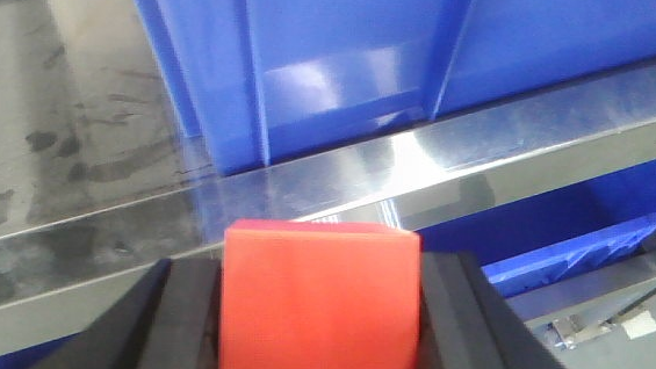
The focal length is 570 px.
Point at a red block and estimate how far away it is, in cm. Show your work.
Location: (319, 309)
Edges: (221, 327), (418, 332)
Size in the image = √((418 - 221)² + (332 - 327)²) = 197 px
Real size ≈ 3.3 cm
Depth = focal length × real size / size in the image = 570 × 3.3 / 197 = 9.5 cm
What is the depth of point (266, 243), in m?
0.095
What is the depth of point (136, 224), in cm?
28.6
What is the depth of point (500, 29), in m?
0.284
